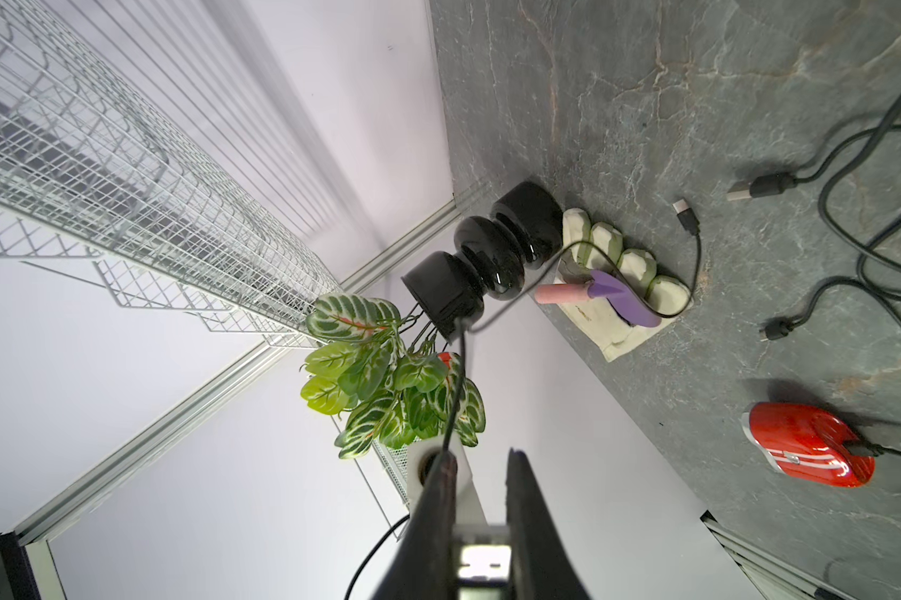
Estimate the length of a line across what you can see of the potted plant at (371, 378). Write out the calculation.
Physical size ~ 13.0 cm
Opposite edges: (310, 373), (456, 385)
Apparent size = sqrt((456 - 310)**2 + (385 - 373)**2) = 146 px
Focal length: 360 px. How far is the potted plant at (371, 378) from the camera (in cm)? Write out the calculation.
Depth = focal length * physical size / apparent size = 360 * 13.0 / 146 = 32.1 cm
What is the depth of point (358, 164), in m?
0.546
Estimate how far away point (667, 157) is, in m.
0.241
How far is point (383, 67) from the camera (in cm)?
44.9
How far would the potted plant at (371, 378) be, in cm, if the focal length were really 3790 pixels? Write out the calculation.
Depth = focal length * physical size / apparent size = 3790 * 13.0 / 146 = 337.5 cm
